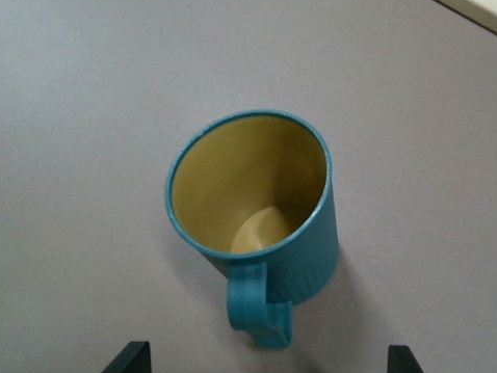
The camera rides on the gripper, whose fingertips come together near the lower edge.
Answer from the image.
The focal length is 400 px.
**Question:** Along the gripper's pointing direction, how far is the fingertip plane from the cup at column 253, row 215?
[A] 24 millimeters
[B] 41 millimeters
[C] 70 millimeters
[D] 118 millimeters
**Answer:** [D]

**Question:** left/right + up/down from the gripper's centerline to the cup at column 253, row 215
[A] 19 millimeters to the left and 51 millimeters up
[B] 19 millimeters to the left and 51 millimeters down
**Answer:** [A]

